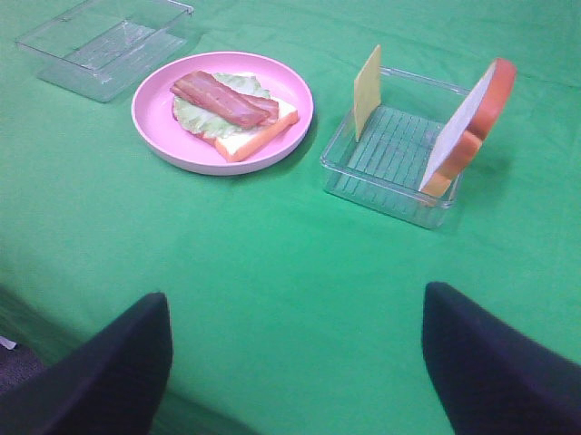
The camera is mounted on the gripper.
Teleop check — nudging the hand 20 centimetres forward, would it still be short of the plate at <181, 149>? Yes
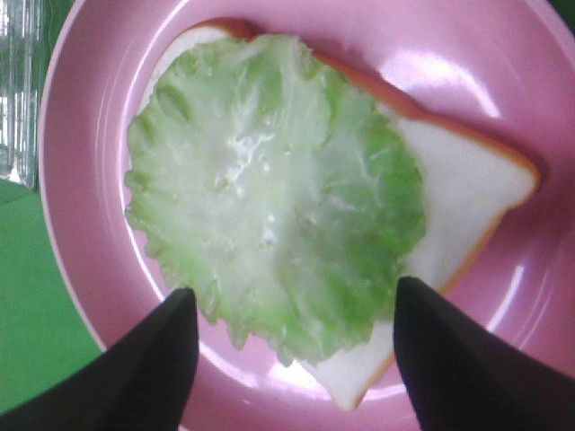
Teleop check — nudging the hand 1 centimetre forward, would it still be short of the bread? Yes
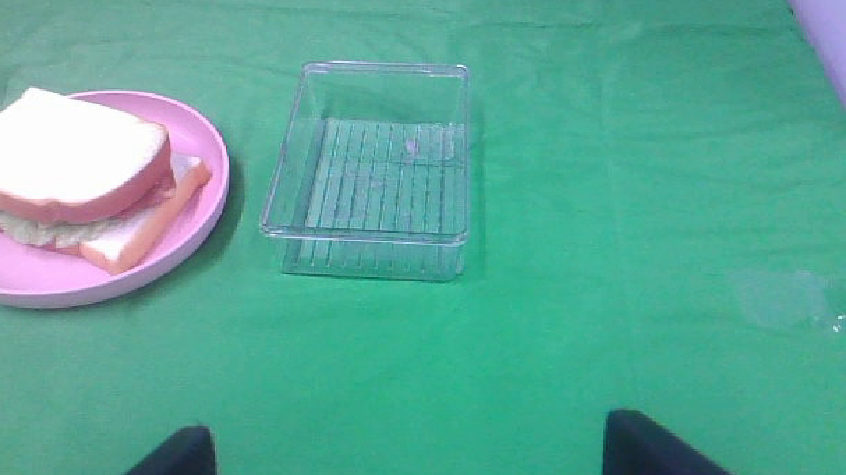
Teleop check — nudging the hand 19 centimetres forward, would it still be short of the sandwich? Yes
